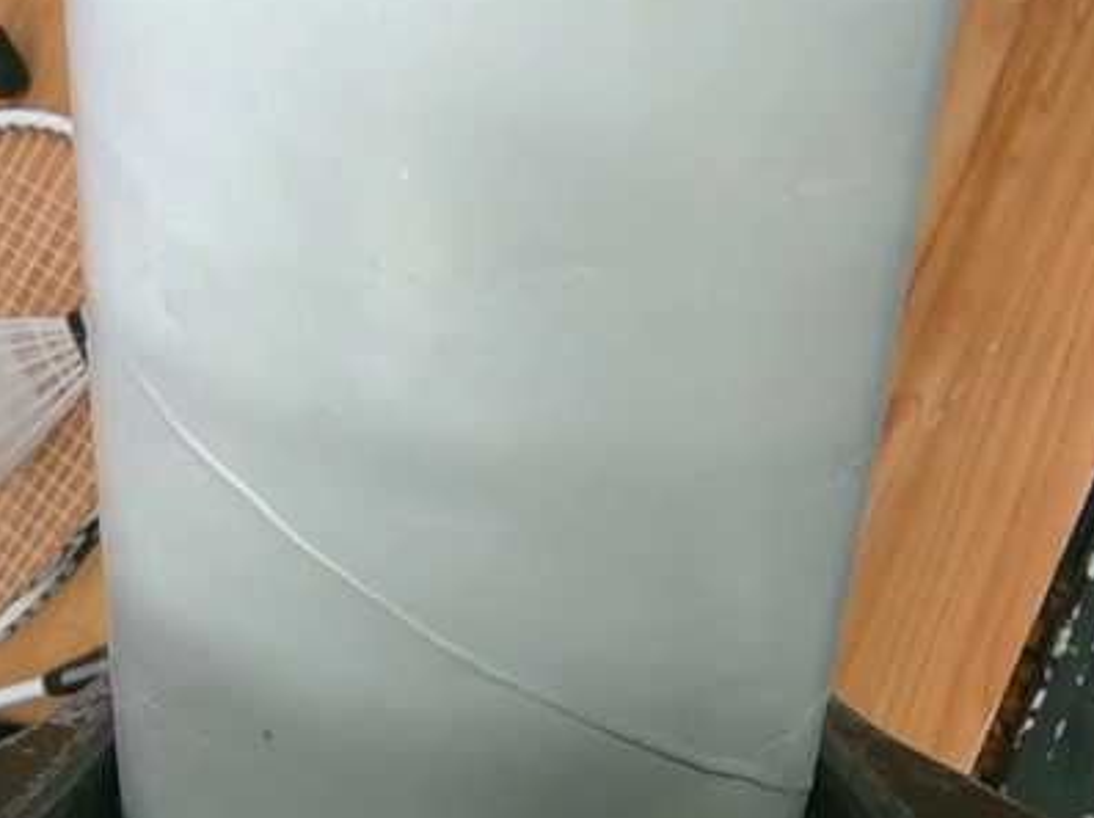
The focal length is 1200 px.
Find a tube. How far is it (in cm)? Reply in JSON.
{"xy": [505, 95], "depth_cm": 6.4}
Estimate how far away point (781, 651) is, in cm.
8.5
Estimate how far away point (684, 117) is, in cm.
6.5
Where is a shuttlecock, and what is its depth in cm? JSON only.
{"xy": [1, 364], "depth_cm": 41.6}
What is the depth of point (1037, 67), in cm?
36.3
